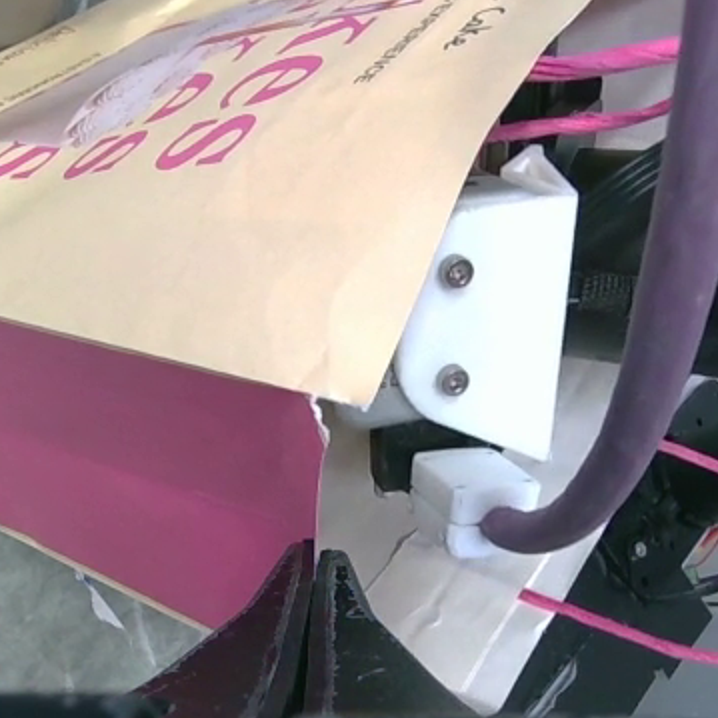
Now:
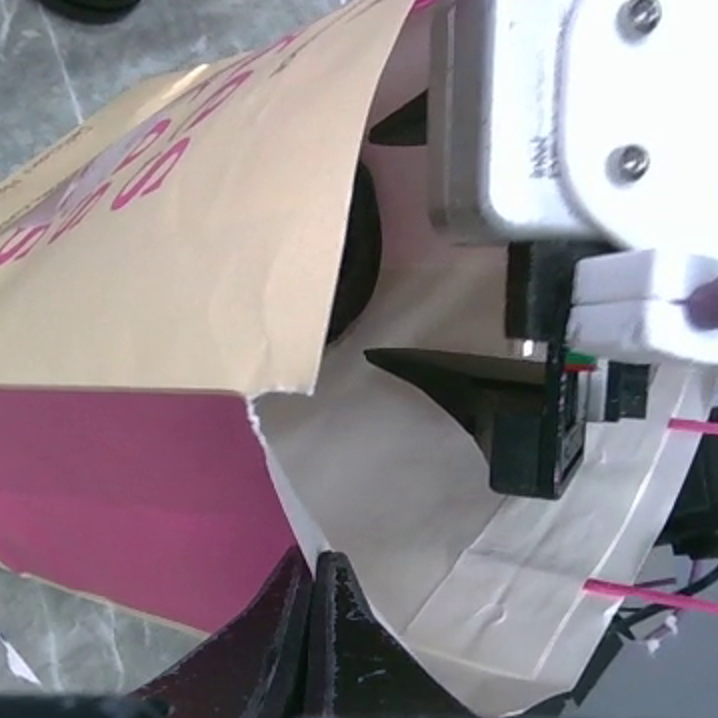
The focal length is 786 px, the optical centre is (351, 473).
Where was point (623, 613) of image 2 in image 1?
[710, 584]
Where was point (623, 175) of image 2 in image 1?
moved
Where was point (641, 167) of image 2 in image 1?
moved
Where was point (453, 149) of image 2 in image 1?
moved
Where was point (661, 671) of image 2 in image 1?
out of view
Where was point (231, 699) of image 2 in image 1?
on the gripper
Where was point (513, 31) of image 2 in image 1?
out of view
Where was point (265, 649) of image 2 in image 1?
on the gripper
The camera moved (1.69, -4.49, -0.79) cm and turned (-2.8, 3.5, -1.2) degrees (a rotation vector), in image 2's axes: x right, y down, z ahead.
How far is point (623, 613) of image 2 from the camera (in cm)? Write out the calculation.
In image 1: (710, 584)
Lens distortion: small
With the camera's turn undone = (710, 584) rotated by (2.8, -3.5, 1.2) degrees = (650, 550)
Disparity in y = 550 - 613 = -63 px
Pixels from centre = 550 - 473 = 77 px
Depth = (focal length · move down - pixels from centre · move ahead) / disparity = (786 · (-4.49) - 77 · (-0.79)) / (-63) = (-3529.14 - (-60.83)) / (-63) = -3468.31 / (-63) = 55.1 cm
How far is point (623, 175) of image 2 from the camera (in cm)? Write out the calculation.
In image 1: it moved, so can't triangulate
Depth ≈ 11.5 cm
